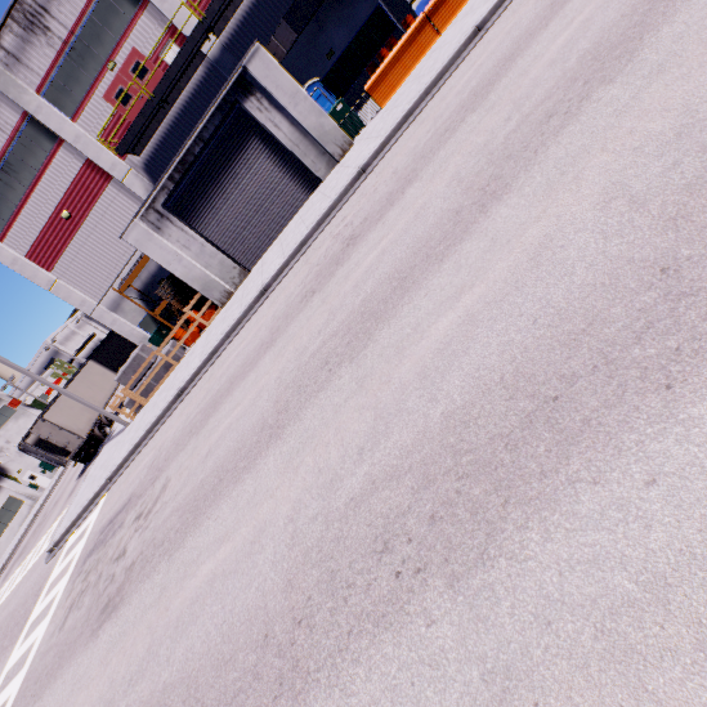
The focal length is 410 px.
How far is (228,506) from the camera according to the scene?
6728mm

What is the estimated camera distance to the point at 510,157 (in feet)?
20.8

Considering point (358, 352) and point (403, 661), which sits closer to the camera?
point (403, 661)

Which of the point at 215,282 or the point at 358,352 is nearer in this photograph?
the point at 358,352

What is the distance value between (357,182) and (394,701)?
12911mm

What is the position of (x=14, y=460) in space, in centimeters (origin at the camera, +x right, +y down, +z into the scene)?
(-3609, 1139, 4219)

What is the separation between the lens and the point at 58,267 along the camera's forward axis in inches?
927

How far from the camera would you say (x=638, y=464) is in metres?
2.66

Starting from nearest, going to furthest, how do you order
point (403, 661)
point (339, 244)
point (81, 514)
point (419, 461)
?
1. point (403, 661)
2. point (419, 461)
3. point (339, 244)
4. point (81, 514)

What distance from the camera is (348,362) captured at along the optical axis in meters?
6.47

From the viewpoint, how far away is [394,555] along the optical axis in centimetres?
364

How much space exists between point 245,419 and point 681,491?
7.42 m

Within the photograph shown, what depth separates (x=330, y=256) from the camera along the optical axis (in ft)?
35.4

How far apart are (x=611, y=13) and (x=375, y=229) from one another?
16.6ft

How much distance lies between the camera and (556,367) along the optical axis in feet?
11.6

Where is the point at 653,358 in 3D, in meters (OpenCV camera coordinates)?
(2.08, 0.04, 2.97)

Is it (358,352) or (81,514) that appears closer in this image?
(358,352)

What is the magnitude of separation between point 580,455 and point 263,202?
16928 mm

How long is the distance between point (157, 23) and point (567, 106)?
900 inches

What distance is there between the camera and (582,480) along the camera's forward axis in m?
2.84

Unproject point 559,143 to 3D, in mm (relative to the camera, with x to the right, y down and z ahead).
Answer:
(2682, -2746, 5525)

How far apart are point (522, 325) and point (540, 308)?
22cm

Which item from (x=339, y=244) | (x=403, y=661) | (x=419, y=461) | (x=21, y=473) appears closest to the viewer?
(x=403, y=661)
